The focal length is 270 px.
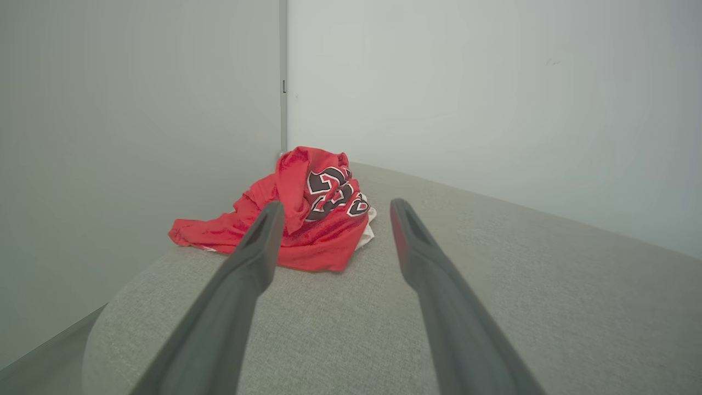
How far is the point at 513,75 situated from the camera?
0.575 metres

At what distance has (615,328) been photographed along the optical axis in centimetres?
24.7

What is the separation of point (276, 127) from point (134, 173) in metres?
0.420

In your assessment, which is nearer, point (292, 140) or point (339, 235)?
point (339, 235)

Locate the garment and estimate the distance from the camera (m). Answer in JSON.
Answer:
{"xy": [307, 219], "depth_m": 0.318}

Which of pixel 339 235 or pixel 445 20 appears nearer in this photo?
pixel 339 235

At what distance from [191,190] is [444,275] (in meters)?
0.675

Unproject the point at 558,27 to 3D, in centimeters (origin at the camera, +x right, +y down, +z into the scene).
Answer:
(41.4, -32.3, 51.4)

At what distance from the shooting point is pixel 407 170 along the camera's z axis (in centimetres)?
75.7

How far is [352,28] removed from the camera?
678 millimetres

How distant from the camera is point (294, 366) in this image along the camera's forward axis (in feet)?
0.701

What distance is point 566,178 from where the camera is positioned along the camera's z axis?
0.602 meters

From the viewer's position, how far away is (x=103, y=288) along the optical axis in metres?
0.492

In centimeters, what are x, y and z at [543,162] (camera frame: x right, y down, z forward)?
(44.7, -6.2, 61.0)

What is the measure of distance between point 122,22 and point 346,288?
1.776 feet

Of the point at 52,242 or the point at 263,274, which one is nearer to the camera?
the point at 263,274

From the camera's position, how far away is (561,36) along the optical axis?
51.7 centimetres

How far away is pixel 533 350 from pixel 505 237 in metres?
0.169
